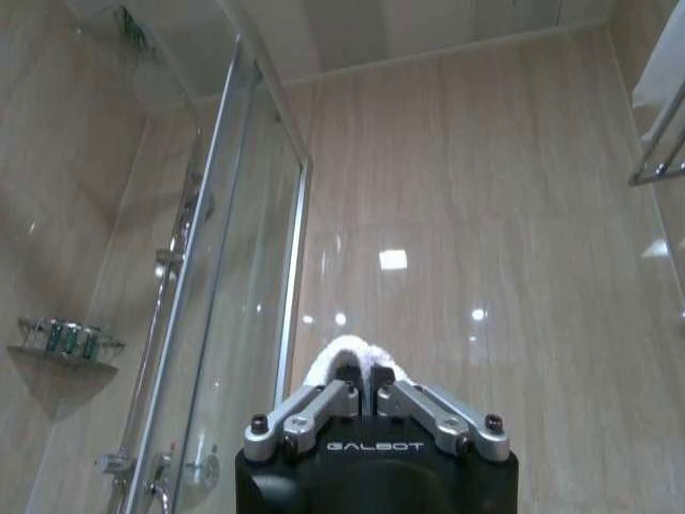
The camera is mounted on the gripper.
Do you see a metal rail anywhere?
Yes.

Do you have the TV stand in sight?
No.

